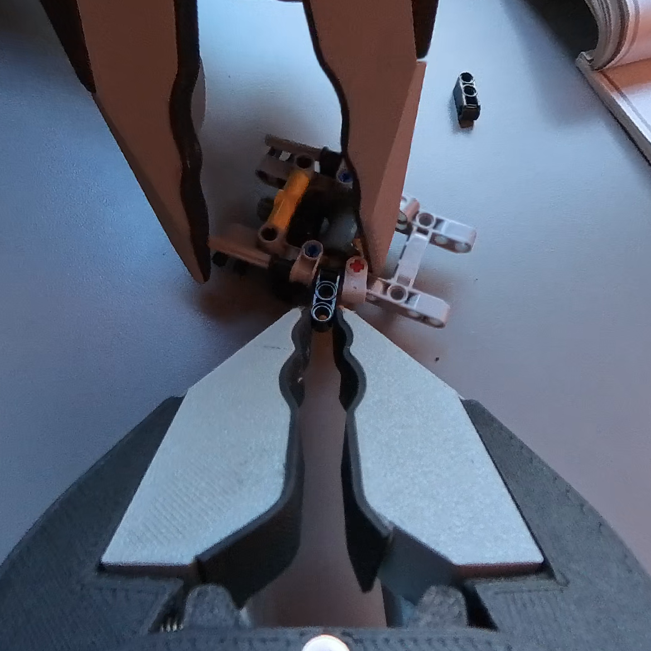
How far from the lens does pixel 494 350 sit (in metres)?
0.172

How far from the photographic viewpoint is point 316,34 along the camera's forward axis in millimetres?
118

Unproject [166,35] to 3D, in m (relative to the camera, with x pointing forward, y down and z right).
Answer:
(0.120, -0.073, -0.040)

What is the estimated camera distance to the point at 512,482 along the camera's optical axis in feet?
0.248

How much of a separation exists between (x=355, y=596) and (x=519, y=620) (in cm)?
9.2

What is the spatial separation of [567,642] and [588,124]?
23.6cm

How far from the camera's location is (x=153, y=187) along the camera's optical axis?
0.456 feet

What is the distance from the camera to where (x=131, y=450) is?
8.1cm

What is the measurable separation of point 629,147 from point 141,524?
0.255m

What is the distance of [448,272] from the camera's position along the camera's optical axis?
184 millimetres

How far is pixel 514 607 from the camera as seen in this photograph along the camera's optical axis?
0.186 ft

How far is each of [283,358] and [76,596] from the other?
2.46 inches

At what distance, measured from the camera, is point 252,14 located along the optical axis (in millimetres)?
235

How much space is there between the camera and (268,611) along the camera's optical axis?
0.130 meters

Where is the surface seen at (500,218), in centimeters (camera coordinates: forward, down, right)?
(19.7, -4.5, 7.5)

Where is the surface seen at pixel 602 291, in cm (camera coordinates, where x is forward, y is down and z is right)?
(18.5, -1.2, 11.3)
